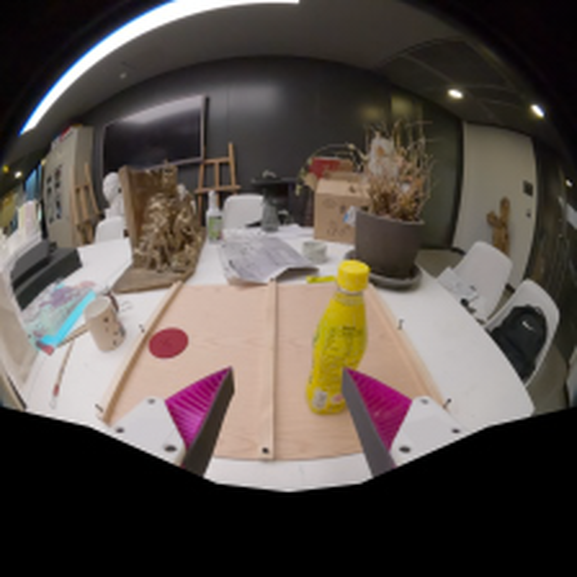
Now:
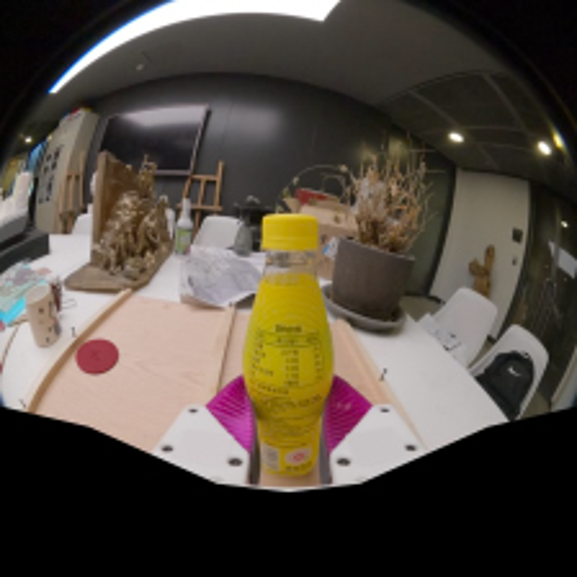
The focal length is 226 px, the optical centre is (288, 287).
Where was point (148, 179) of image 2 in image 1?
[171, 180]
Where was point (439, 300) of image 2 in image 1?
[461, 251]
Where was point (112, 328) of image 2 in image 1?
[174, 317]
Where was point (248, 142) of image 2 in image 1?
[253, 120]
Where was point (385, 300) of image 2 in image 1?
[400, 261]
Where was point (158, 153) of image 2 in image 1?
[164, 146]
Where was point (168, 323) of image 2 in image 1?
[223, 303]
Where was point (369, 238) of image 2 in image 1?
[382, 207]
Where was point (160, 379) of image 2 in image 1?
[229, 348]
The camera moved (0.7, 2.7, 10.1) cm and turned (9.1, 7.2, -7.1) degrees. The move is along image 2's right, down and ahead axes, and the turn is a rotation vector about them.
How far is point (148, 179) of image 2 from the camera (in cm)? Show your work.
Same point in image 1: (171, 180)
Lens distortion: too large to triangulate
Estimated depth: about 61.2 cm
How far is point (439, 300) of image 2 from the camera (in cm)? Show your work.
Same point in image 1: (461, 251)
Lens distortion: too large to triangulate
Estimated depth: about 353.3 cm
